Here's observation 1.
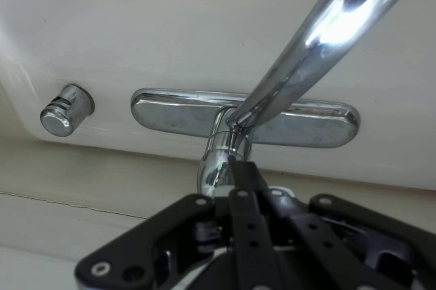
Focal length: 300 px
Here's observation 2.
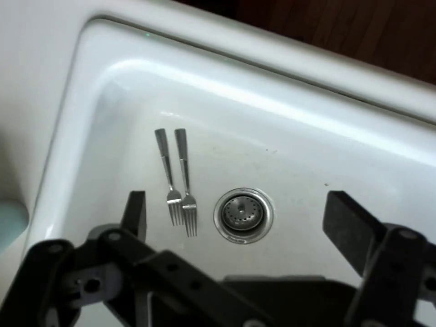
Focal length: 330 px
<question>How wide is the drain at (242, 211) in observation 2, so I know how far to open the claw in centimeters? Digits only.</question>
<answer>11.5</answer>
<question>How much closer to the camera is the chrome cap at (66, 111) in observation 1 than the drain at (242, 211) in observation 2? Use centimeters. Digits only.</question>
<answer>29.9</answer>
